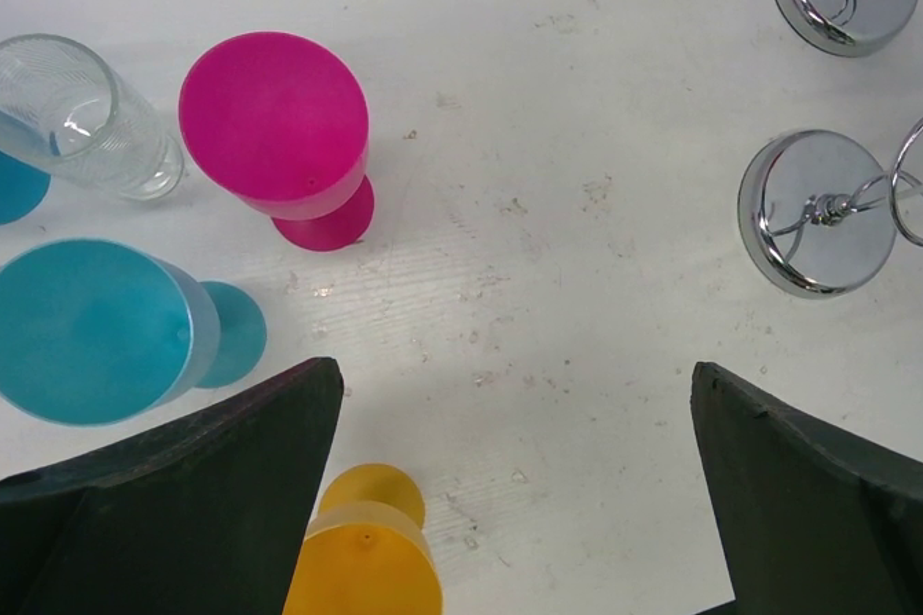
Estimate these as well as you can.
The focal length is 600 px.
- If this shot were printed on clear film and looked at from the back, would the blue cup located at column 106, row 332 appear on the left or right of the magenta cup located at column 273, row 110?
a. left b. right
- b.
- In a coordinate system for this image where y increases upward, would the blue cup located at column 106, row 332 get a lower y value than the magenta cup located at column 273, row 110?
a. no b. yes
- b.
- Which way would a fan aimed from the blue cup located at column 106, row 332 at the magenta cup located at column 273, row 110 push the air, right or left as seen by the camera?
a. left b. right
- b.
